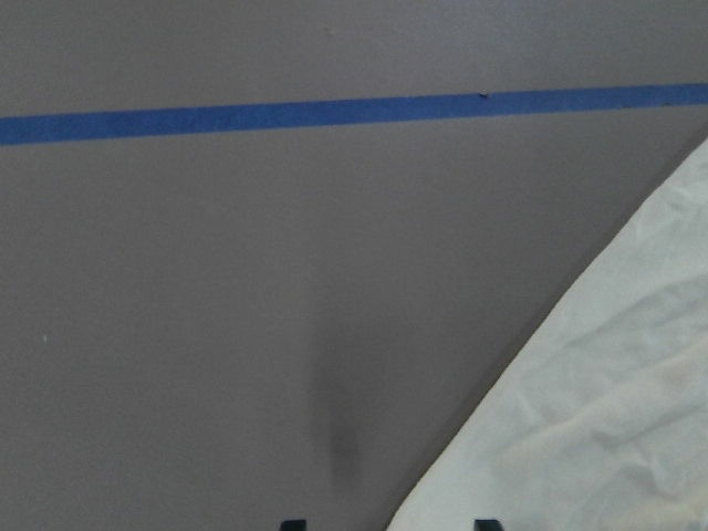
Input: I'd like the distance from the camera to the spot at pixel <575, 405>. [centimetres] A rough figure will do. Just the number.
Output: 20
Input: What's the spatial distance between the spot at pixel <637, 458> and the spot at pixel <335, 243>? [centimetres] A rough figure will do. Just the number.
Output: 14
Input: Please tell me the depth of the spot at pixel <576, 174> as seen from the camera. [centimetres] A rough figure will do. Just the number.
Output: 21
